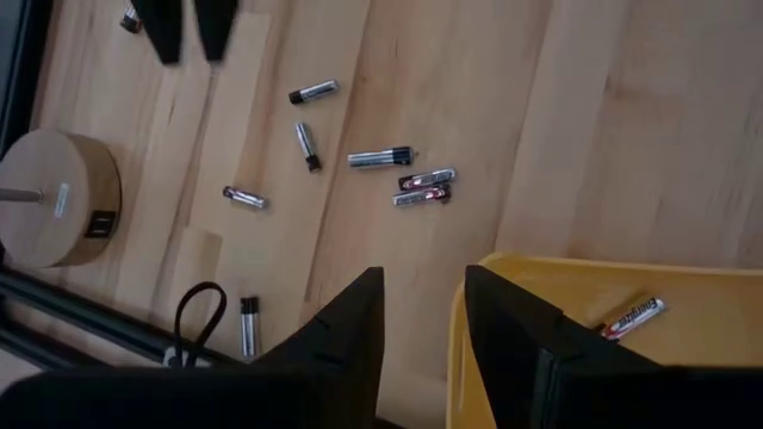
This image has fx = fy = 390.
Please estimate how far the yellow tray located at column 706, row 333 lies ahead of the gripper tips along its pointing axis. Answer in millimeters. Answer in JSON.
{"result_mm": 100}
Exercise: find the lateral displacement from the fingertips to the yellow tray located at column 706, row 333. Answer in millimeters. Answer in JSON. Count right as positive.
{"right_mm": 187}
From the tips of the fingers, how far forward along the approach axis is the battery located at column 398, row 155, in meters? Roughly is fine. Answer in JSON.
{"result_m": 0.19}
